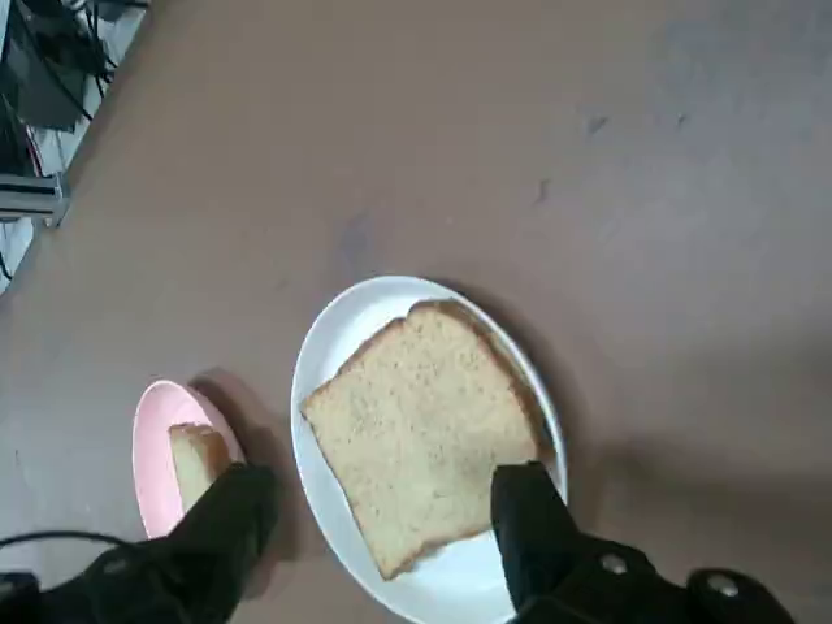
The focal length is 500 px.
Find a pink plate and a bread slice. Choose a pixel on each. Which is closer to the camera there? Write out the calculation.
Pink plate: at (169, 403), depth ≈ 45.5 cm
Bread slice: at (423, 412), depth ≈ 24.5 cm
Comparison: 24.5 < 45.5
Answer: bread slice
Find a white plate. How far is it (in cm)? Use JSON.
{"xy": [455, 585], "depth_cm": 26.0}
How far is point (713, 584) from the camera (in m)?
0.086
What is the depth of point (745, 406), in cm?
17.7
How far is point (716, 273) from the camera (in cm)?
18.0
